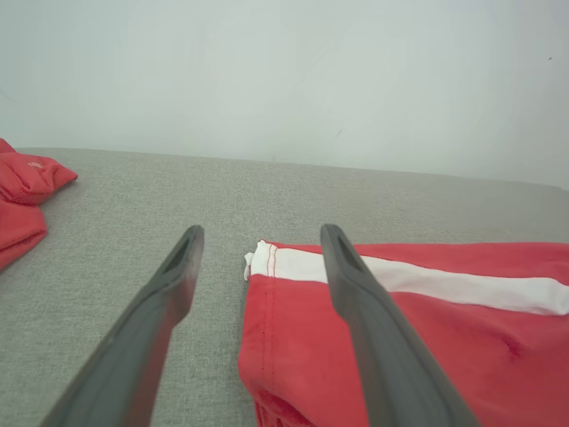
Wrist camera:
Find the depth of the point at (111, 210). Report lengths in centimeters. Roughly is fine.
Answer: 25
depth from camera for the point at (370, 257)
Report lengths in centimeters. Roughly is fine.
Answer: 23
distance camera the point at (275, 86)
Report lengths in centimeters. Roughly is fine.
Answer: 49
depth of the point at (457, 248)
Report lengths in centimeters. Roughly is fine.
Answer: 26
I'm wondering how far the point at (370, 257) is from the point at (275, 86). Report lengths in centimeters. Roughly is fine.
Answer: 37
